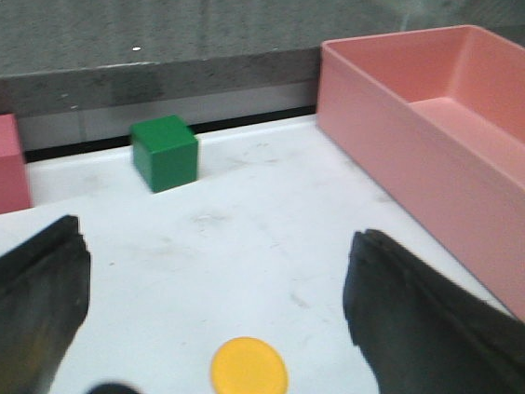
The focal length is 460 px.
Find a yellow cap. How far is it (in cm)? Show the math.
Location: (247, 366)
Edges: (211, 365), (284, 365)
Size in the image = 284 - 211 = 73 px
Actual size: about 3.6 cm
Depth = focal length * actual size / size in the image = 460 * 3.6 / 73 = 22.7 cm
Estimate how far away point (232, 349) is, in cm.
22.9
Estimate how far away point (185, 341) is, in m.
0.311
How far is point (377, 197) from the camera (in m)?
0.450
